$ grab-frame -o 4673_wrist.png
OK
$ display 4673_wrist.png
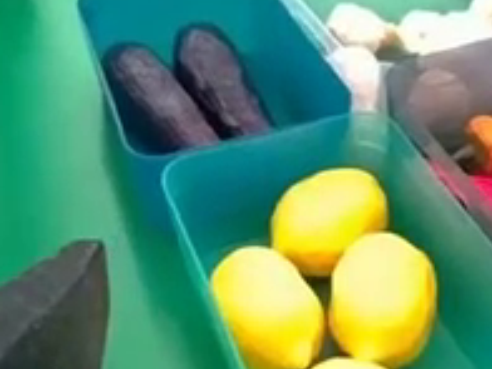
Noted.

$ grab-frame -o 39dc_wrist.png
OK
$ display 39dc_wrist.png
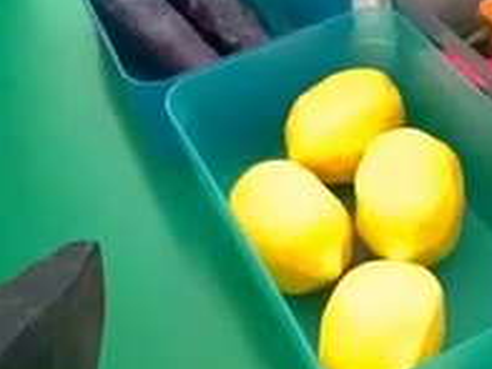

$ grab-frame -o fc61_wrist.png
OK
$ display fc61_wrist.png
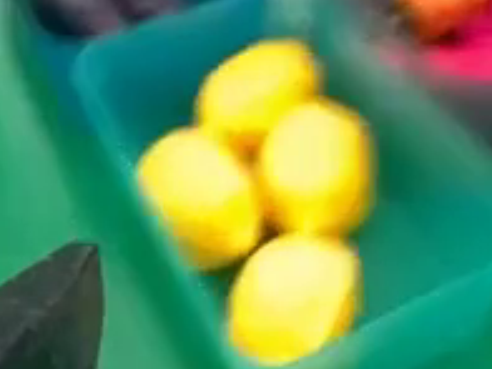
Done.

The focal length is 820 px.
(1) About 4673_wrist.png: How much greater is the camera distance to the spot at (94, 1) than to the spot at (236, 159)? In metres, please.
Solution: 0.123 meters.
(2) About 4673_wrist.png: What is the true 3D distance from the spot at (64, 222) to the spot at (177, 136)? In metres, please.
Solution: 0.086 meters.
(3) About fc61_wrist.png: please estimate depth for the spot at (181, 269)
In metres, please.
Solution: 0.320 meters.
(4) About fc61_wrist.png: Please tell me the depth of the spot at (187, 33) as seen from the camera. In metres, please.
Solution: 0.401 meters.
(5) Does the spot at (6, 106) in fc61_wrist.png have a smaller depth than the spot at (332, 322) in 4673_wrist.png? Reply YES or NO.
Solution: NO.
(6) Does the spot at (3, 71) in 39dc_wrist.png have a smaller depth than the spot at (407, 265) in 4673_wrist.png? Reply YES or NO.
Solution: NO.
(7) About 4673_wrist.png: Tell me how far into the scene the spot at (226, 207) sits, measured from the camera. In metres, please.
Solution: 0.452 meters.
